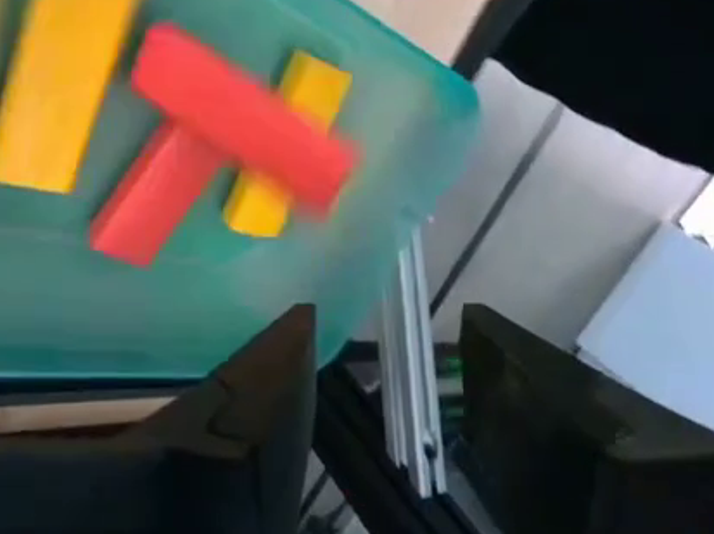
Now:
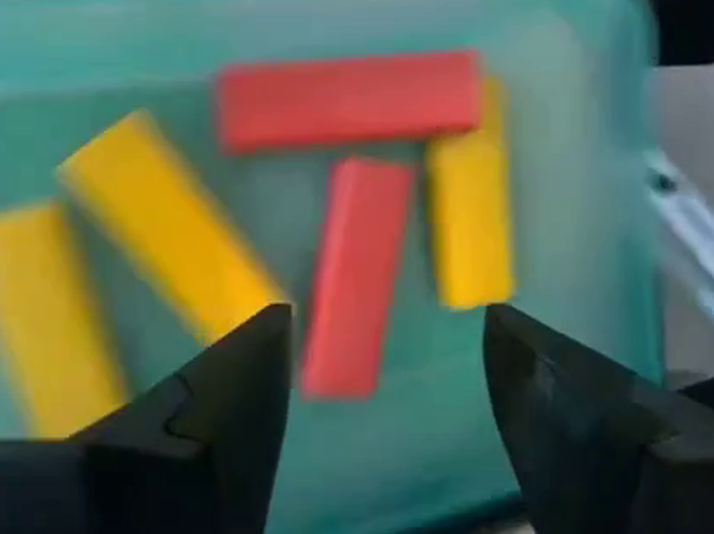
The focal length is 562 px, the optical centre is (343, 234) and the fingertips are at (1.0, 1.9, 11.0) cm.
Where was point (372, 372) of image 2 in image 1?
[150, 253]
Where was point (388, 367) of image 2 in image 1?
[159, 250]
